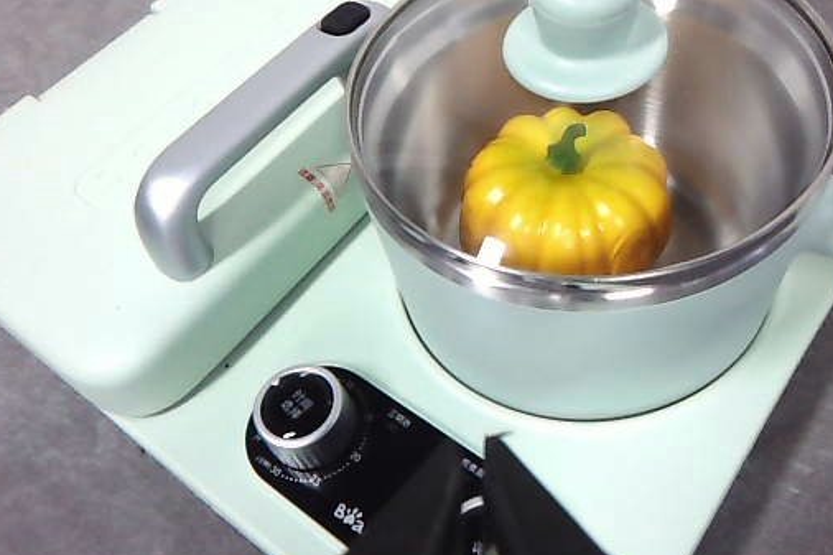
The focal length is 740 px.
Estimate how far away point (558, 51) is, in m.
0.22
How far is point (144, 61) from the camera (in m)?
0.36
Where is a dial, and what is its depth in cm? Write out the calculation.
Pixel: (303, 415)
Endpoints: (277, 376), (335, 460)
Size in pixels = √((335 − 277)² + (460 − 376)²) = 102 px
True size ≈ 3.7 cm
Distance from the camera = focal length × true size / size in pixels = 740 × 3.7 / 102 = 26.8 cm
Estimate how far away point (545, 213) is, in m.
0.26
